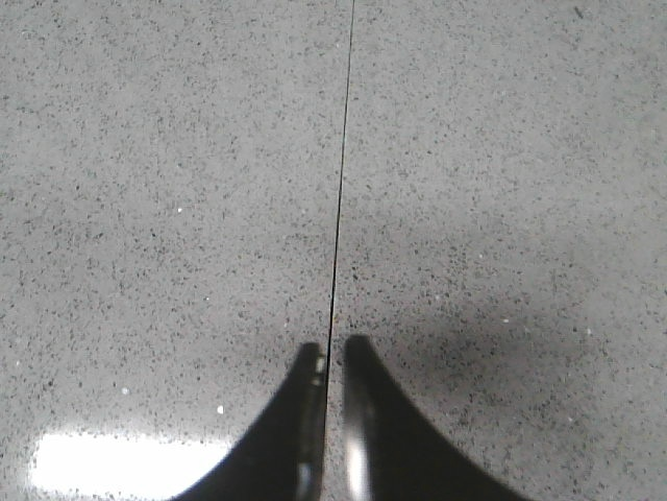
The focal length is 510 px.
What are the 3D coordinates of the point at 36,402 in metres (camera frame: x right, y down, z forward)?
(-0.175, 0.098, 0.309)

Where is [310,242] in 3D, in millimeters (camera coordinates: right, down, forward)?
(-13, 3, 339)

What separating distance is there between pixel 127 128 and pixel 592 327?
335 millimetres

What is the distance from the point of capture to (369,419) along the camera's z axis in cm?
8.1

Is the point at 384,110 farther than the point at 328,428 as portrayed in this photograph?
Yes

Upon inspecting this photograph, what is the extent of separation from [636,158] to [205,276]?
30.6 centimetres

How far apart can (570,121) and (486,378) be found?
7.52 inches

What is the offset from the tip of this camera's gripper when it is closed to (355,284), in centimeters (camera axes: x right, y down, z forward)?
(1.4, -0.2, 21.6)

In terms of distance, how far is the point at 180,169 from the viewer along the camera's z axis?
349mm

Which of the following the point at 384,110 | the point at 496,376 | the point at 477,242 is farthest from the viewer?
the point at 384,110

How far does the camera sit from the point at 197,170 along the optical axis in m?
0.350

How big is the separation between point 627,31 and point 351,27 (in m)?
0.208

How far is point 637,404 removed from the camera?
319 millimetres

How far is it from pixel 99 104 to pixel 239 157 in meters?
0.105

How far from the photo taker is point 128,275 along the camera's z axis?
1.083 feet

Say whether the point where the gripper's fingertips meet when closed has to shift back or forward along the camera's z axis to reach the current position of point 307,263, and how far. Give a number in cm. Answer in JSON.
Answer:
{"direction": "forward", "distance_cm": 21.9}

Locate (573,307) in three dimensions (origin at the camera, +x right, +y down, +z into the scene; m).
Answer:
(0.157, 0.044, 0.333)

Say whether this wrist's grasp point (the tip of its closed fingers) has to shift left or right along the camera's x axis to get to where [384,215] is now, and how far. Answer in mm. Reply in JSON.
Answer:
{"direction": "right", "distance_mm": 33}

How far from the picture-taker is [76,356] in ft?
1.038

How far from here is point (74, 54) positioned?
37.0 cm

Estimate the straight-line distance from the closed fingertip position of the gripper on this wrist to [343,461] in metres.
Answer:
0.213

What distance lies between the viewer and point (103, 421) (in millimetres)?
307

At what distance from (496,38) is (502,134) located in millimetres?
77

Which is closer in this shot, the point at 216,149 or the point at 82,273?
the point at 82,273

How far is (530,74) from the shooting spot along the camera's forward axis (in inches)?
14.82

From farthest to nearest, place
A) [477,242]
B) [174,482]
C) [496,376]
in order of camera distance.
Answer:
[477,242]
[496,376]
[174,482]
